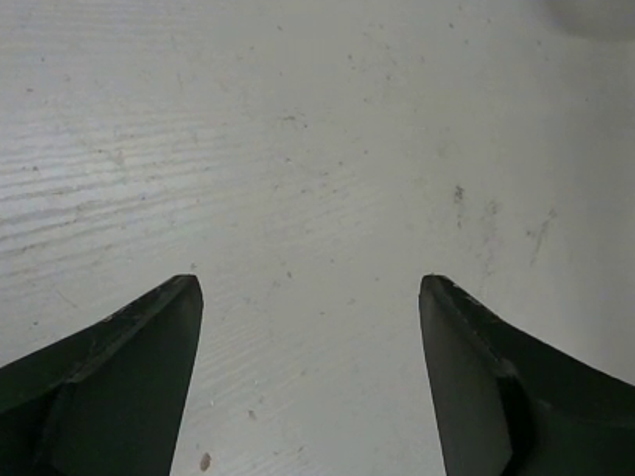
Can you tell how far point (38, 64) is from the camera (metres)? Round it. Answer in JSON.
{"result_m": 0.20}
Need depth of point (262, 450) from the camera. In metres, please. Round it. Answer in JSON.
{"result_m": 0.23}
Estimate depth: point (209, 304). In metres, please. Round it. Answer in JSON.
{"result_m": 0.23}
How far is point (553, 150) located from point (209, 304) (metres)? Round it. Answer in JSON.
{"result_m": 0.29}
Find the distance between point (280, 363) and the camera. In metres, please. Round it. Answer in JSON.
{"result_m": 0.25}
